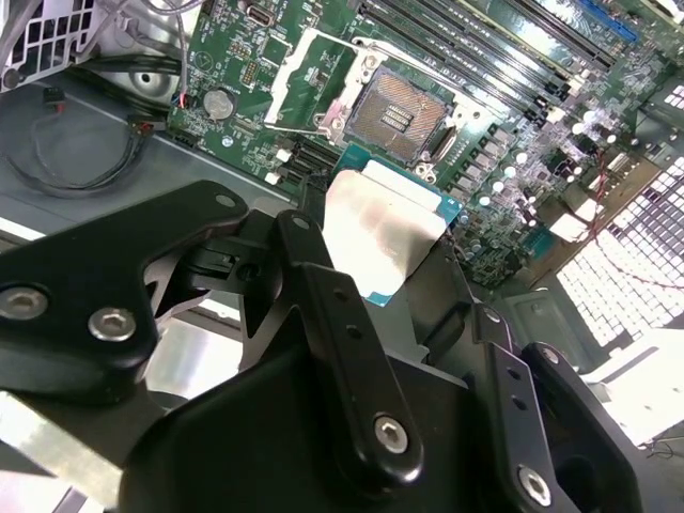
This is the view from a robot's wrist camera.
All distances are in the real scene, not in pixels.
Kindly provide the distance between the point at <204, 190> and the point at <42, 78>. Round it.
Roughly 25 cm
Am I right that the point at <42, 78> is closer to the camera than the point at <41, 299>, or not? Yes or no?
No
Is the point at <507, 417> further back in the scene than the point at <65, 100>? Yes or no?
No
Tell me the distance from the viewpoint to the point at <185, 224>. Round it.
Roughly 9 cm
